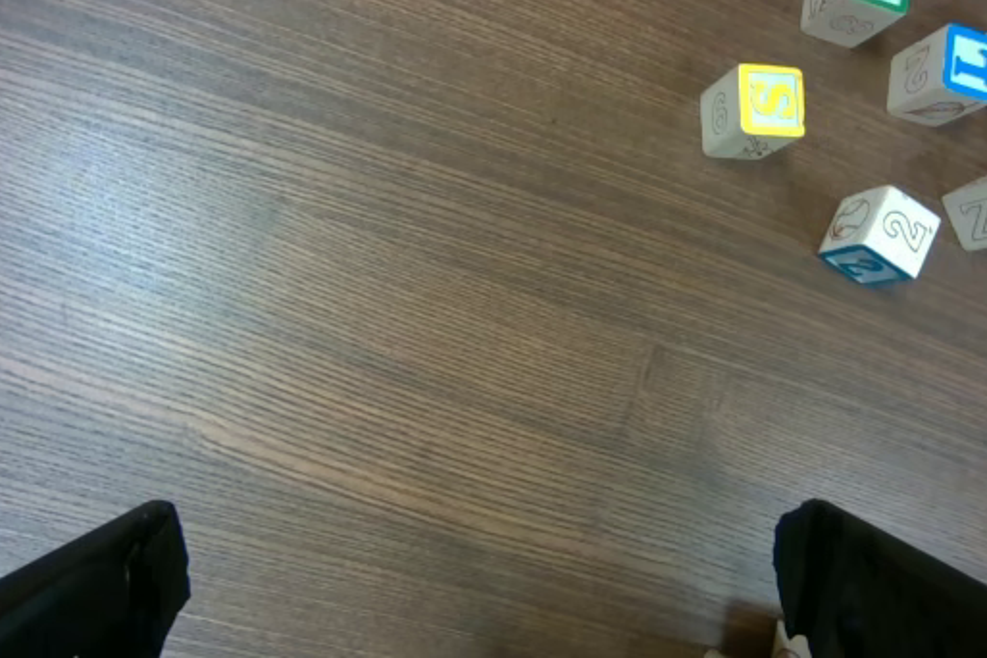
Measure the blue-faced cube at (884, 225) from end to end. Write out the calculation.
Physical span ≈ 4.2 cm
Endpoints: (860, 281), (900, 191)
Span in pixels = sqrt((900 - 860)^2 + (281 - 191)^2) = 98 px
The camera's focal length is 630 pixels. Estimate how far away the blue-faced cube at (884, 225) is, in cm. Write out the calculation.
Depth = focal length * physical span / span in pixels = 630 * 4.2 / 98 = 27.0 cm
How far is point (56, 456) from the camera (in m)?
0.22
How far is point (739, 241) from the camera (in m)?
0.28
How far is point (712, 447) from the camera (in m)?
0.27
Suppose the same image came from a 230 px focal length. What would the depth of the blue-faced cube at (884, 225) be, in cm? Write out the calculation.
Depth = focal length * physical span / span in pixels = 230 * 4.2 / 98 = 9.9 cm
